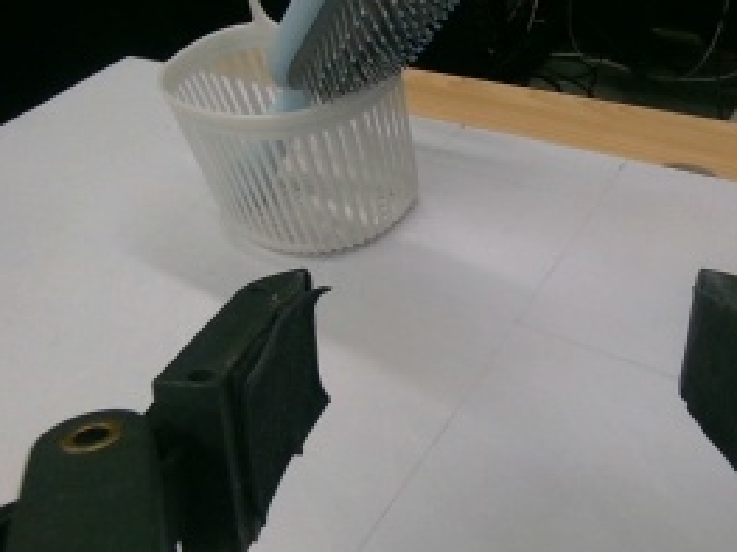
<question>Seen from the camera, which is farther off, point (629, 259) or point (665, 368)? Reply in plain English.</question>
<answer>Point (629, 259) is deeper.</answer>
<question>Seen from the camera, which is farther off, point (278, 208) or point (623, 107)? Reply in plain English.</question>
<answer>Point (623, 107) is deeper.</answer>
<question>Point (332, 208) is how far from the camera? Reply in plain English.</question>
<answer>327mm, roughly.</answer>
